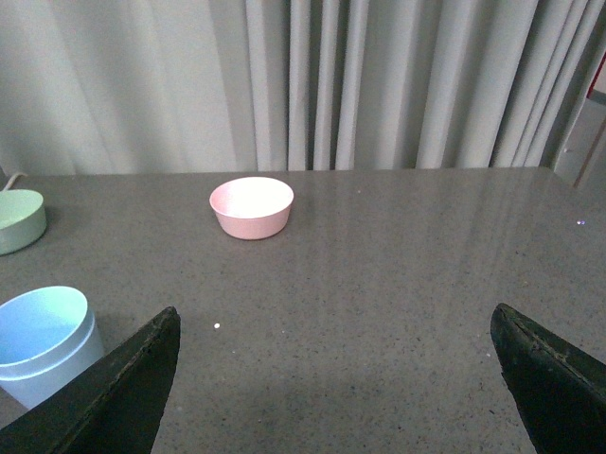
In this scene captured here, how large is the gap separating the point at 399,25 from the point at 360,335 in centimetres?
48.3

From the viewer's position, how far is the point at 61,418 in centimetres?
6.2

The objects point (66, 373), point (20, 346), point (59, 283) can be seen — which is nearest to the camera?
point (66, 373)

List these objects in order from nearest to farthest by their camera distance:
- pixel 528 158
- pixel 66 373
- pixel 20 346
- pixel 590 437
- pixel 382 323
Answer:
pixel 590 437 < pixel 66 373 < pixel 20 346 < pixel 382 323 < pixel 528 158

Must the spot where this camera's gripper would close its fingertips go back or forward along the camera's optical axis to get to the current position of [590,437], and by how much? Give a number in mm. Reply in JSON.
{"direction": "back", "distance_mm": 31}

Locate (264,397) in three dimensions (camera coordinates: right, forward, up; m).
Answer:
(-0.034, 0.326, -0.144)

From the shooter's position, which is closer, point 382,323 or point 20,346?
point 20,346

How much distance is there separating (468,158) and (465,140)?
0.113 feet

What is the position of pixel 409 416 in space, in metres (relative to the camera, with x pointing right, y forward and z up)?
(0.088, 0.311, -0.154)

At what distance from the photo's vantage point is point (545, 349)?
79 mm

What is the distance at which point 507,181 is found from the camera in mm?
674

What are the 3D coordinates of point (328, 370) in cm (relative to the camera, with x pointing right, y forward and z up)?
(2.3, 34.7, -12.8)

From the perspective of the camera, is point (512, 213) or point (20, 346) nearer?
point (20, 346)

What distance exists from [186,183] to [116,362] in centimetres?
62.6

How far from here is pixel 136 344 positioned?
8.1cm

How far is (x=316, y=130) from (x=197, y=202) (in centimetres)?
24.3

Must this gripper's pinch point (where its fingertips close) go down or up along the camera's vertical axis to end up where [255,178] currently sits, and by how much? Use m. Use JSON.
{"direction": "up", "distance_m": 0.105}

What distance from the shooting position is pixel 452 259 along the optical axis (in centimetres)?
48.5

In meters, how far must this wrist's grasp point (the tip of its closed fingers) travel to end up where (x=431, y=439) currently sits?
0.258

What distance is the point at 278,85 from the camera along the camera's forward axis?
62.3 centimetres

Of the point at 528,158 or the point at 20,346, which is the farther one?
the point at 528,158

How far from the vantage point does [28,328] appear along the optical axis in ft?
1.021

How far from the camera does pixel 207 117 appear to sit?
0.653m

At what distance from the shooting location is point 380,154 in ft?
2.345

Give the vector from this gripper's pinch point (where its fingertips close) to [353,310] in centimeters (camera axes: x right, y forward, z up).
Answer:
(4.7, 30.9, -6.4)

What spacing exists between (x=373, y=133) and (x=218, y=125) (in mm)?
281

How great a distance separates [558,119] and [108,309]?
771 millimetres
